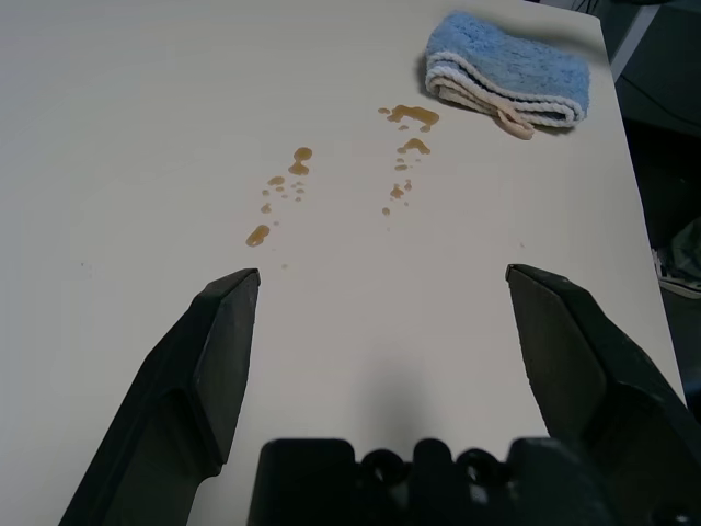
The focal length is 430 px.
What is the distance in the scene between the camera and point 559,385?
9.4cm

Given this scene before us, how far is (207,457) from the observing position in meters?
0.083

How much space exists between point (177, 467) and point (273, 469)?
0.081 feet

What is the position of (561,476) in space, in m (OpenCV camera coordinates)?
(0.028, 0.029, 0.058)

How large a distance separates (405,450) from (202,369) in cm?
13.4

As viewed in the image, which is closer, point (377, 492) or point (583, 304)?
point (377, 492)

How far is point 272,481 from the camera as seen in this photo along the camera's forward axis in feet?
0.197

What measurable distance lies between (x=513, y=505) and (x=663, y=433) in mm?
35

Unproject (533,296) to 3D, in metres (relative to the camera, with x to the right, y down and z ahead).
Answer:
(0.048, 0.008, 0.113)

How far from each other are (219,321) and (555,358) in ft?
0.245

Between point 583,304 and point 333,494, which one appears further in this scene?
point 583,304

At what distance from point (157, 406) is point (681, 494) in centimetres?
8.3

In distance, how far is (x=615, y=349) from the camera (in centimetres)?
8.6

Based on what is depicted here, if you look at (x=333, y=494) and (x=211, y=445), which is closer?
(x=333, y=494)

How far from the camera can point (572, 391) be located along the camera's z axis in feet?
0.292

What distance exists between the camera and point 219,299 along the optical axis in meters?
0.093

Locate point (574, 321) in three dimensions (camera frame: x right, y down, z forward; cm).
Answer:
(4.9, 1.2, 9.4)

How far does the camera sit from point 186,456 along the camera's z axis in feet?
0.257

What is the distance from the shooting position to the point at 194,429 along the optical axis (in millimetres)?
78

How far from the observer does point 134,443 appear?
64 millimetres
